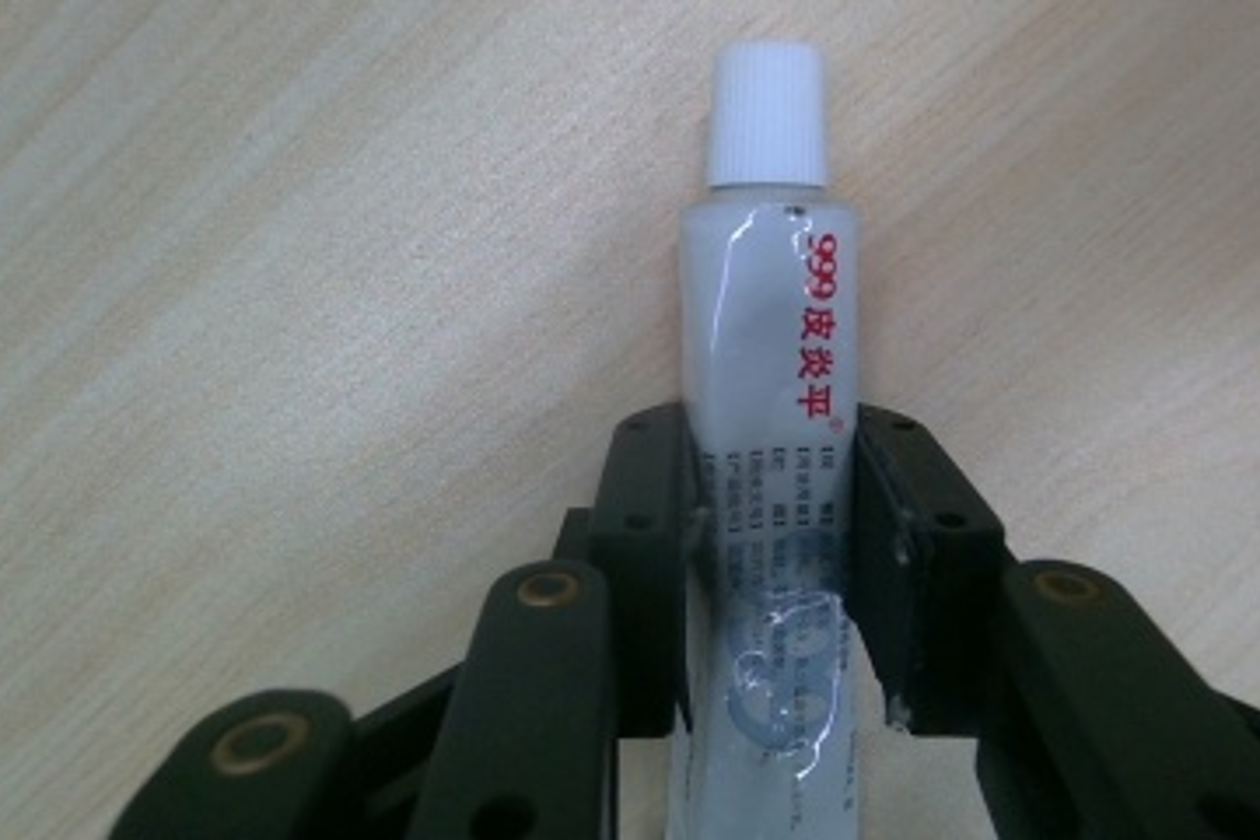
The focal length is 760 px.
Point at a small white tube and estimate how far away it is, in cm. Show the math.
Pixel: (761, 761)
Opposite edges: (698, 441), (852, 441)
Size in the image = 852 − 698 = 154 px
Real size ≈ 1.8 cm
Distance = focal length × real size ÷ size in the image = 760 × 1.8 ÷ 154 = 8.9 cm
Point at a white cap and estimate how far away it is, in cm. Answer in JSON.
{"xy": [768, 131], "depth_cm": 8.4}
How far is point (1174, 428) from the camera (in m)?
0.115
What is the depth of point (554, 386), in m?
0.107
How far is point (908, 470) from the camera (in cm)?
8.4
